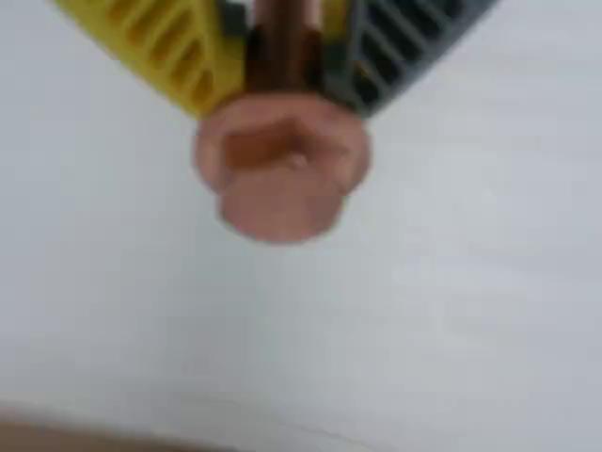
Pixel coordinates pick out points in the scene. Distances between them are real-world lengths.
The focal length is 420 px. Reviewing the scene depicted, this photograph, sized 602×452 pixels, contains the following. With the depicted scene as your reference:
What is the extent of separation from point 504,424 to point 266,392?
0.471ft

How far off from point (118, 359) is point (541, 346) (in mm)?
269

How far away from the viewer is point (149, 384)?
26.4 centimetres

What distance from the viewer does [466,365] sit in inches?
10.57

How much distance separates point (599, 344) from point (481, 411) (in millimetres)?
93

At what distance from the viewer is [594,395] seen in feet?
0.854

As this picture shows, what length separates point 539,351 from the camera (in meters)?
0.272

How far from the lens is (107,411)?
0.257m

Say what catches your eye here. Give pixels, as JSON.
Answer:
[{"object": "copper bolt", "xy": [281, 174]}]

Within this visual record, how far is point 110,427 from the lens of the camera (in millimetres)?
253

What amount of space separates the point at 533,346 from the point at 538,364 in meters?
0.012

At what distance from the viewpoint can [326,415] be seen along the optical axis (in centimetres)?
25.7

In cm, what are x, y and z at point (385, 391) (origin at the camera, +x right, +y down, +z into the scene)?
(5.2, 10.2, 26.2)

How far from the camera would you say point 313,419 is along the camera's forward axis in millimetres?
256

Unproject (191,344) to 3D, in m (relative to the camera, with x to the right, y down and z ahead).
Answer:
(-0.070, 0.076, 0.274)
